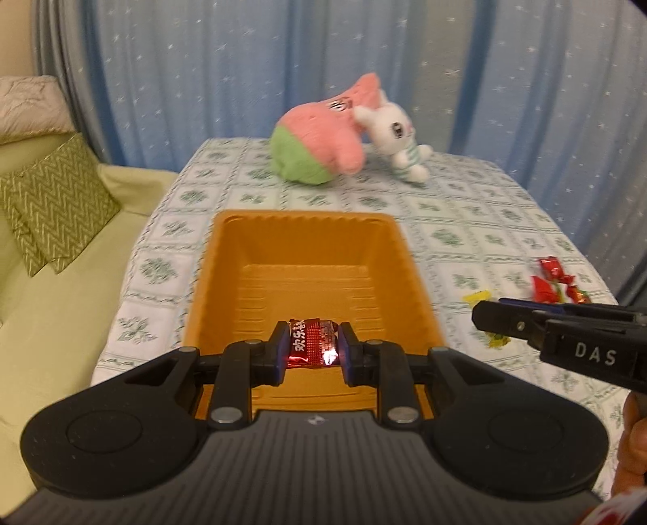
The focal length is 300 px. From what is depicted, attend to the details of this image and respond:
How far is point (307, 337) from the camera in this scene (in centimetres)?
14.0

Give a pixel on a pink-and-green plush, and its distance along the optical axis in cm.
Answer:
[320,133], 45.5 cm

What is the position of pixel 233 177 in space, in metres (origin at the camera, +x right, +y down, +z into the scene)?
(-0.151, -0.144, 0.530)

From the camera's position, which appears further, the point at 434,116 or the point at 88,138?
the point at 88,138

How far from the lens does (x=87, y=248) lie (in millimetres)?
823

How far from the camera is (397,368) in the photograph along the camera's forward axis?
83 mm

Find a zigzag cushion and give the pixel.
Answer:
(49, 205)

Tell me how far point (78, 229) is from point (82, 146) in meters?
0.326

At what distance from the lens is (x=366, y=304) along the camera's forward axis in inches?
13.42

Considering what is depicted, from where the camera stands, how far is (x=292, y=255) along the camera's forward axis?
0.370m

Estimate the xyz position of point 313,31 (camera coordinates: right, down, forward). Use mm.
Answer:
(-4, -622, 670)

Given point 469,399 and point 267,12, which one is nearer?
point 469,399

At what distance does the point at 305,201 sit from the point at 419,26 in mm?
569

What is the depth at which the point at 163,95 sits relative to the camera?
32.92 inches

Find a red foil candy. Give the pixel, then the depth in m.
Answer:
(311,343), 0.137 m

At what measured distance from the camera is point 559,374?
0.867ft

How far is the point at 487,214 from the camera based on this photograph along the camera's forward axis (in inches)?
20.05

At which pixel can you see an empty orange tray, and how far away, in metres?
(307,238), 0.361 metres

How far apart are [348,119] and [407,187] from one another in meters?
0.174

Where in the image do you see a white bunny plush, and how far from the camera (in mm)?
(396,137), 491 mm

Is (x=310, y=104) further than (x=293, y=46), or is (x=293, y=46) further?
(x=293, y=46)

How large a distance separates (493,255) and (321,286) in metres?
0.285
